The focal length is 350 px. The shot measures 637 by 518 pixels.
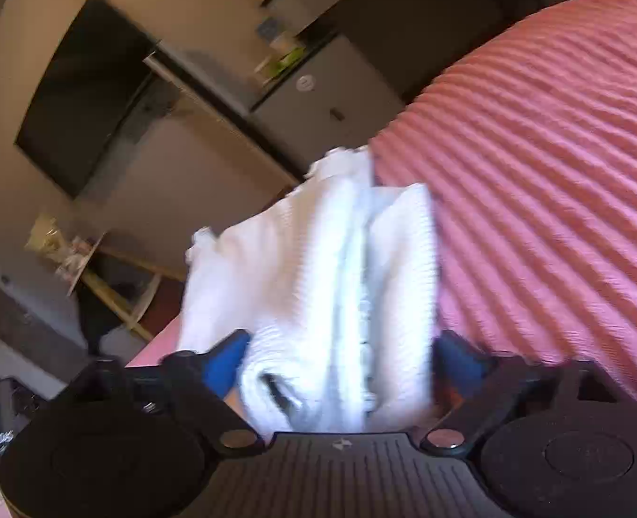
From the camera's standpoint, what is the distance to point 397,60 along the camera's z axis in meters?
1.35

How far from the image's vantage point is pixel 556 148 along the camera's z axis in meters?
0.13

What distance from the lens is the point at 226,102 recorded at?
123.5 centimetres

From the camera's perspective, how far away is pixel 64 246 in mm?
1563

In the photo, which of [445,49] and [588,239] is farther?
[445,49]

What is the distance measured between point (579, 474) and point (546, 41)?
25.0 cm

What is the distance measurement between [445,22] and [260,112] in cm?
93.1

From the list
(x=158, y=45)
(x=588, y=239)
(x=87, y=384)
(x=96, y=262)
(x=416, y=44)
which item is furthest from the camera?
(x=96, y=262)

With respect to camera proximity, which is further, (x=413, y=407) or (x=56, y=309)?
(x=56, y=309)

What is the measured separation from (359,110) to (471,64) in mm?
949

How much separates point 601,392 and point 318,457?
0.07 m

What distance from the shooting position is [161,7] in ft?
3.64

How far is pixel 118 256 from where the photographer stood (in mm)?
1811

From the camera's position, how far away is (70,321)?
2.27 meters

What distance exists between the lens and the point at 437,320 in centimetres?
13.8

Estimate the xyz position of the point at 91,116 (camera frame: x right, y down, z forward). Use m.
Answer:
(-1.138, -0.689, 1.372)

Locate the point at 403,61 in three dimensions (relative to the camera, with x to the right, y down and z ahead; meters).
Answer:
(0.363, -0.881, 1.355)

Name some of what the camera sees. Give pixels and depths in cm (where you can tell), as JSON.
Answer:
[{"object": "dark screen", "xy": [82, 89], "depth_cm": 127.8}, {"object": "bedspread", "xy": [573, 216], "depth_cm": 11.0}, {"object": "garment", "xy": [319, 273]}]
